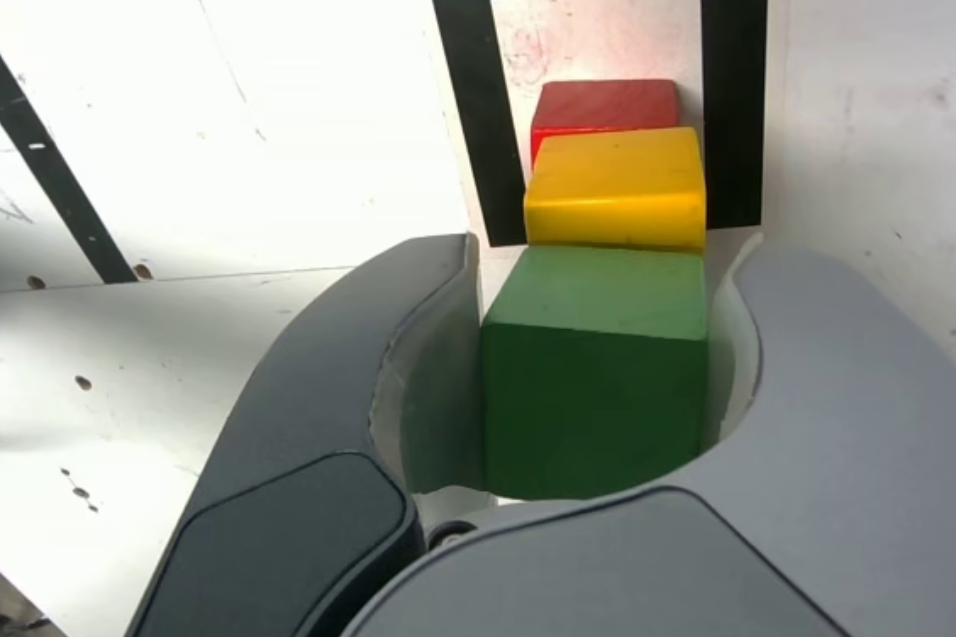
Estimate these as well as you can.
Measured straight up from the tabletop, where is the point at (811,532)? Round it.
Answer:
17 cm
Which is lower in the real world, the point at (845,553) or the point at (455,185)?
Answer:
the point at (455,185)
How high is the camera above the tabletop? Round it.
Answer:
21 cm
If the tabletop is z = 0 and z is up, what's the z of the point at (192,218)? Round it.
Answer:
0 cm
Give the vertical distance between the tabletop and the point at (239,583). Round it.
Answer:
18 cm
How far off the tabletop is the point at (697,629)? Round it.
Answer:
19 cm
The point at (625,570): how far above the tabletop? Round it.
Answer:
18 cm
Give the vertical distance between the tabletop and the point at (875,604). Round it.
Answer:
18 cm
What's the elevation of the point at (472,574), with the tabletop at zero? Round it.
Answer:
18 cm
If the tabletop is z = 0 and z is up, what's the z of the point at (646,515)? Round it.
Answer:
17 cm
